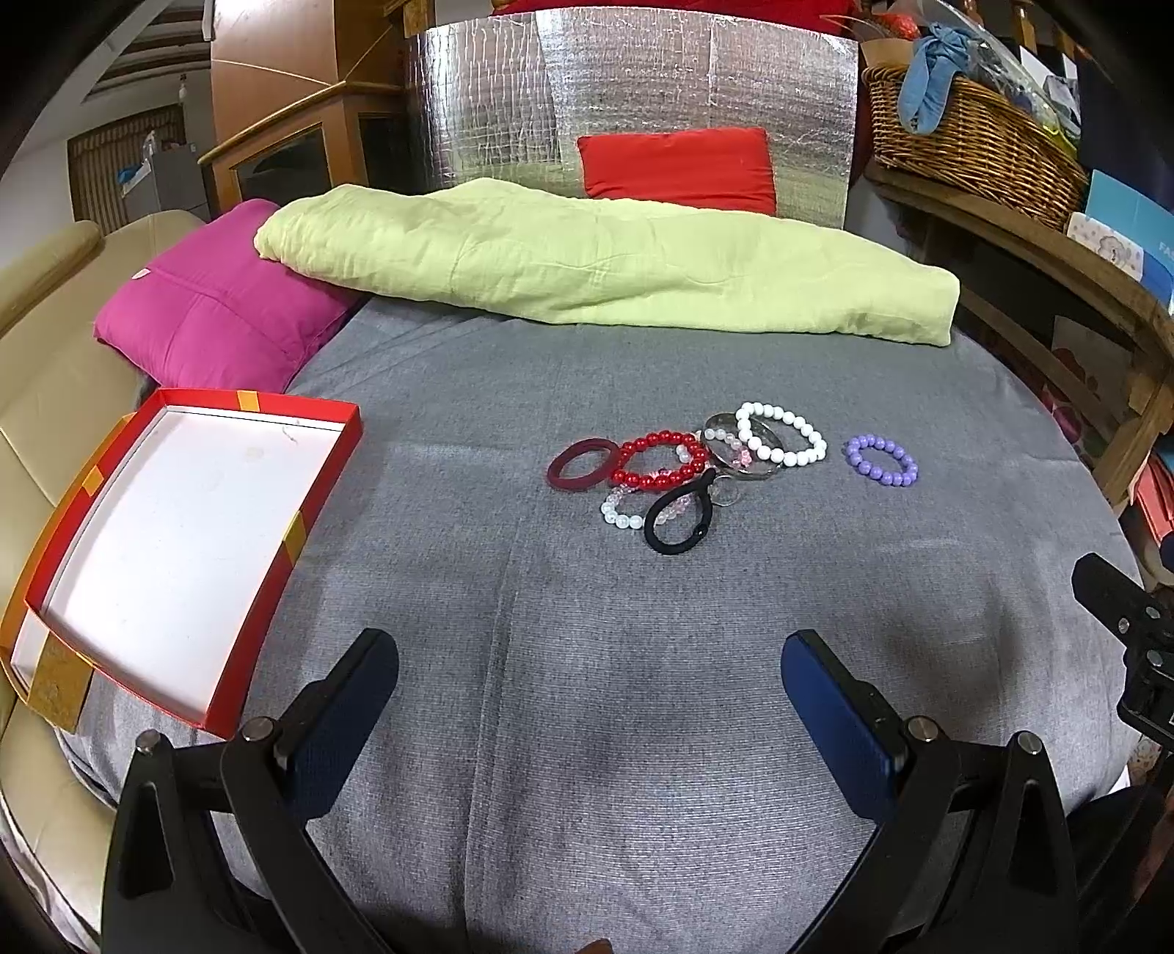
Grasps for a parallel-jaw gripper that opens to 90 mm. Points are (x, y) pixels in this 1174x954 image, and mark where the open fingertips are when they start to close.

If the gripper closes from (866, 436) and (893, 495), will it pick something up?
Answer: Yes

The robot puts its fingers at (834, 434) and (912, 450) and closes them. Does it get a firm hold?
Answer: No

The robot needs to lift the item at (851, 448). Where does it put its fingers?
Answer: [[836, 440], [925, 490]]

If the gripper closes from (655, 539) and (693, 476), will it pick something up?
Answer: No

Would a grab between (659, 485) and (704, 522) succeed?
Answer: Yes

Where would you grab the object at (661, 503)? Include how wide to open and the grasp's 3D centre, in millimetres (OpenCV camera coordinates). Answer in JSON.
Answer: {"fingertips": [[660, 489], [702, 519]], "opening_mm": 33, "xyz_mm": [56, 0, 263]}

